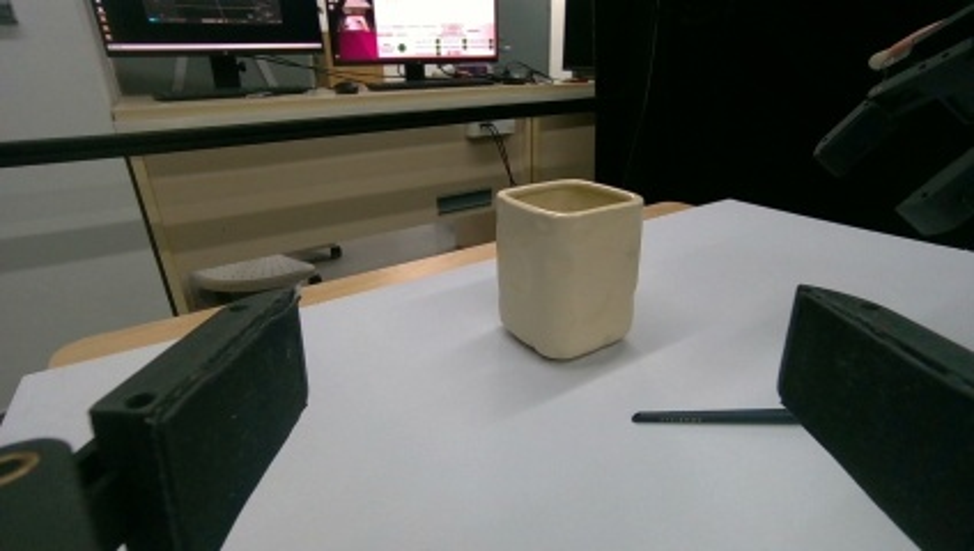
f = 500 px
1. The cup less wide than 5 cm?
no
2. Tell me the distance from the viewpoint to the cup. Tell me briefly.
About 31.2 cm from the camera.
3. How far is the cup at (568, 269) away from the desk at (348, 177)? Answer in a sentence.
I get 126.7 cm.
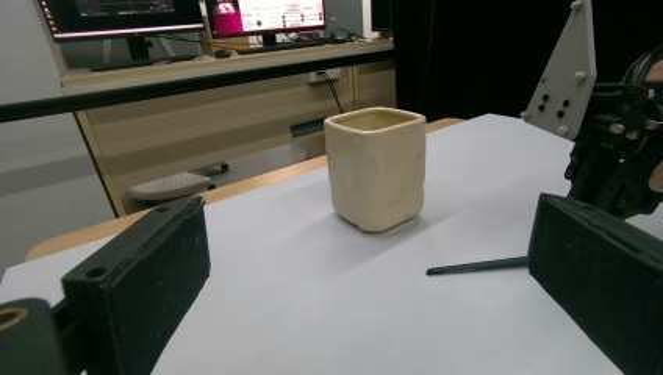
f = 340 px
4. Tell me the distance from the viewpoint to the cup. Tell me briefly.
About 30.6 cm from the camera.
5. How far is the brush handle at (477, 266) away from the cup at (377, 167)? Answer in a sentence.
I get 11.8 cm.
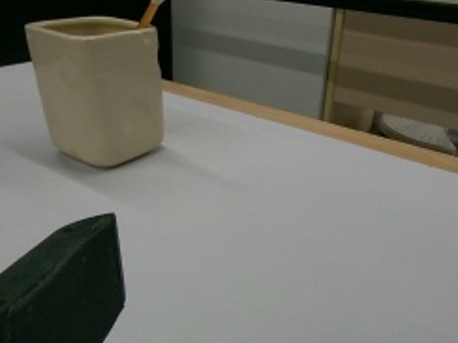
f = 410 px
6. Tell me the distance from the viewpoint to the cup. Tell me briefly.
About 30.4 cm from the camera.
